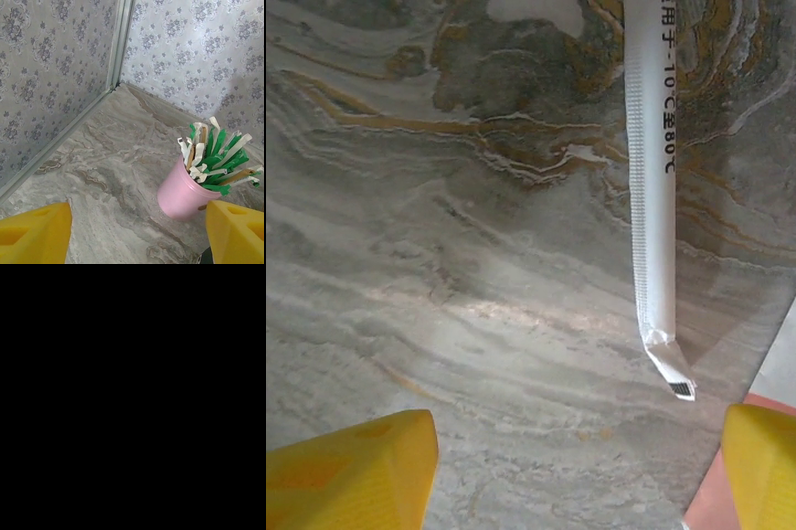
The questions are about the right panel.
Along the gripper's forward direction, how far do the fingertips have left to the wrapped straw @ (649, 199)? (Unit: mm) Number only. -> 38
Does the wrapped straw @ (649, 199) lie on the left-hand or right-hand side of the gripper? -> right
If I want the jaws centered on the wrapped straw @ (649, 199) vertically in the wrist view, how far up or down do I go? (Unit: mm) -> 40 up
